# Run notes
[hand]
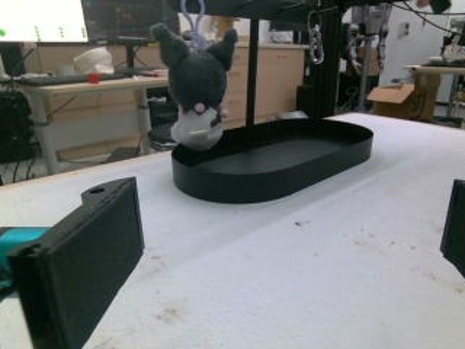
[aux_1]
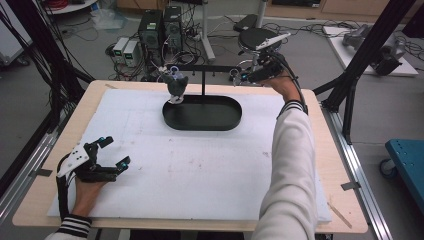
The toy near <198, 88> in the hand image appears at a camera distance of 33.5 cm.
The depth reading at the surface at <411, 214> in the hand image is 26.8 cm.
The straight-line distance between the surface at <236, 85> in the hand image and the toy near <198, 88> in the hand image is 280.3 cm.
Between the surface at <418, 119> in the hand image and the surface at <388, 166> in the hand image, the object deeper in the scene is the surface at <418, 119> in the hand image.
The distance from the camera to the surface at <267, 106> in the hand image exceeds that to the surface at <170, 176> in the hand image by 294.1 cm.
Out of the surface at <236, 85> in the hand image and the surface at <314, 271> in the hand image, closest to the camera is the surface at <314, 271> in the hand image.
